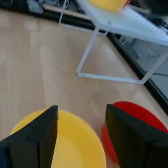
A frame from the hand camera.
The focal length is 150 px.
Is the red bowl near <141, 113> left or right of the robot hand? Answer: Right.
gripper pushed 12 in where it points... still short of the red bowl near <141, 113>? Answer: No.
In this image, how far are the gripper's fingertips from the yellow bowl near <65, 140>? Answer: 142 mm.
